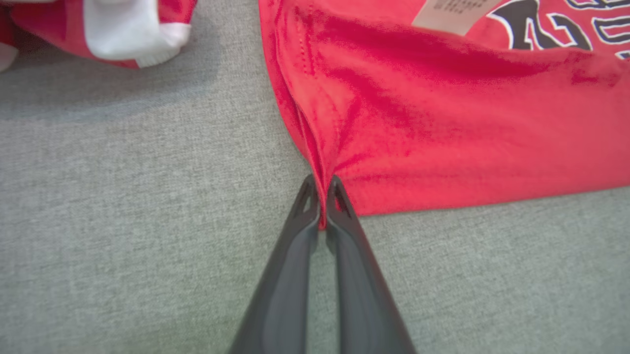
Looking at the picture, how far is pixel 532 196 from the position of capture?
0.375 feet

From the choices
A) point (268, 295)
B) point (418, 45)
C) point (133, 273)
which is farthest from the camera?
point (418, 45)

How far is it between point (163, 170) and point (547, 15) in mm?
252

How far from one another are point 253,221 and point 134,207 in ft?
0.167

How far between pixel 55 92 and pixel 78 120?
0.023 m

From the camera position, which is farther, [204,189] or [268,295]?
[204,189]

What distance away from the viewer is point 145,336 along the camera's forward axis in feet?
0.296

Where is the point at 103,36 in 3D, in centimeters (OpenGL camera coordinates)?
(-7.3, 4.6, -7.9)

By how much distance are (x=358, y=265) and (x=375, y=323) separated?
0.046ft

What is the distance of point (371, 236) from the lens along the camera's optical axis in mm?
105

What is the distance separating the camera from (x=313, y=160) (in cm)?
10.0

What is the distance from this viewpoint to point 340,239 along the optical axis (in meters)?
0.072

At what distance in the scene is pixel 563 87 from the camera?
4.96 inches

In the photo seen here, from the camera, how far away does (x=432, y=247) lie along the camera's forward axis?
0.350 feet

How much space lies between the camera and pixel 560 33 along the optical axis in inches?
5.87

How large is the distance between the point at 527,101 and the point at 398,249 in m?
0.105

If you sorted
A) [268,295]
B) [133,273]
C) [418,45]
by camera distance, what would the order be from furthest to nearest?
[418,45], [133,273], [268,295]

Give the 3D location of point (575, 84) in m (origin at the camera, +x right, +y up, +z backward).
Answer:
(0.146, 0.047, -0.127)

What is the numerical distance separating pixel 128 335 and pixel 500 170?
174mm

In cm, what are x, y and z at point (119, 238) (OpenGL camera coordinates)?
(-8.1, -2.9, -9.8)

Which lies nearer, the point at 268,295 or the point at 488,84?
the point at 268,295

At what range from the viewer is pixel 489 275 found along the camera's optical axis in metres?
0.106
